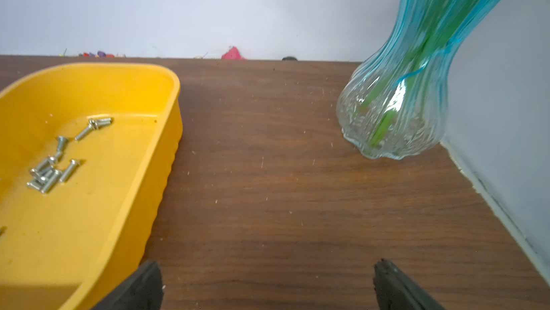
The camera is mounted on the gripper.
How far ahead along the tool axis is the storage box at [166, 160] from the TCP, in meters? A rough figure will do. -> 0.13
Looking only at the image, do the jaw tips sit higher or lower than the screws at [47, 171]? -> lower
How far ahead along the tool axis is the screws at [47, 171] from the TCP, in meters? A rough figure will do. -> 0.14
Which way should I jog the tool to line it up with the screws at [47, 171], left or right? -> left
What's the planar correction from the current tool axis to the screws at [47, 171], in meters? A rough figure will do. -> left: 0.23 / down: 0.04
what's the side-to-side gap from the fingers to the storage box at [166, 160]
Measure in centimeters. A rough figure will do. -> left: 10
